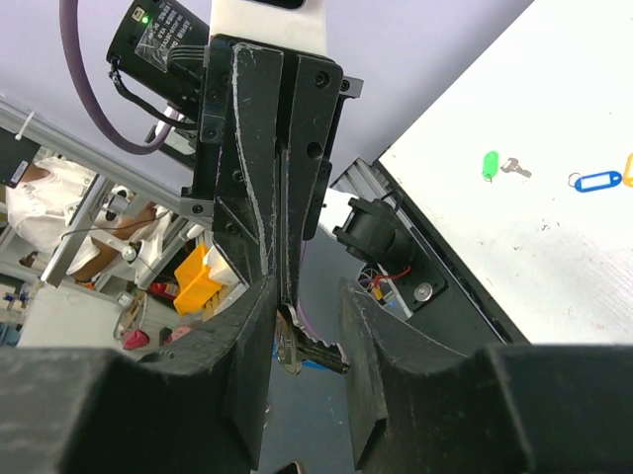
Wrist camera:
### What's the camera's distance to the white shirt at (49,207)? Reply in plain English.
Estimated at 1270 mm.

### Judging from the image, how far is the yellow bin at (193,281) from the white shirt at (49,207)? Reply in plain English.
Roughly 661 mm in a straight line.

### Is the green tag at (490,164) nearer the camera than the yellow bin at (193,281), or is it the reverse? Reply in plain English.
The green tag is closer to the camera.

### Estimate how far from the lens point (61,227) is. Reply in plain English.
Approximately 1272 mm.

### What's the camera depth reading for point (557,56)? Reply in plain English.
Estimated at 601 mm.

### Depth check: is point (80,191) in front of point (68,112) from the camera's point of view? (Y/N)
N.

